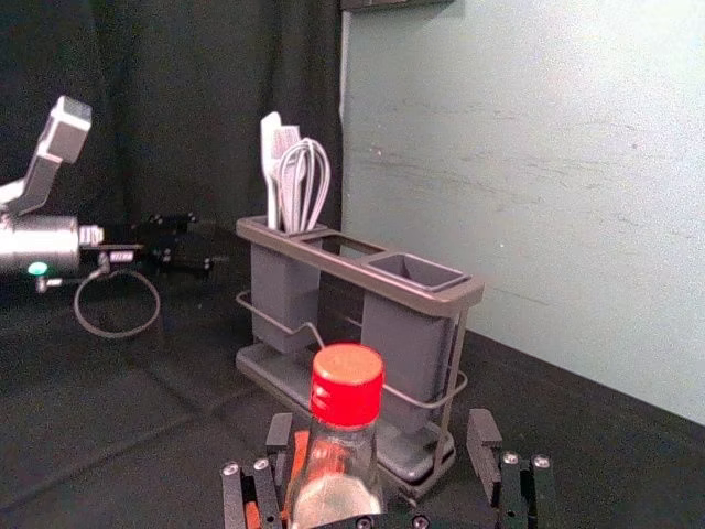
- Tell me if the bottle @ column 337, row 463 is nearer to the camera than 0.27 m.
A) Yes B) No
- A) Yes
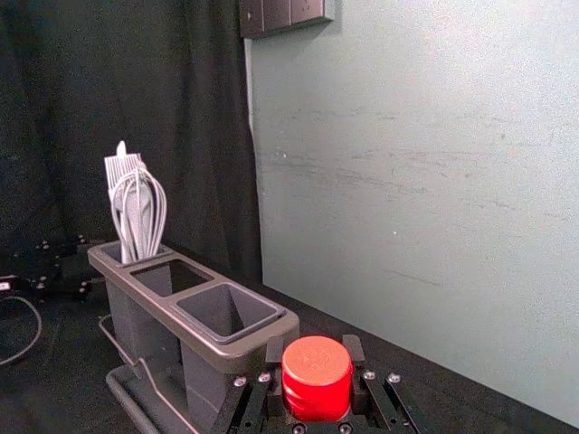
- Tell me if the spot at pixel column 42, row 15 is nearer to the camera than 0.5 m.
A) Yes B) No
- B) No
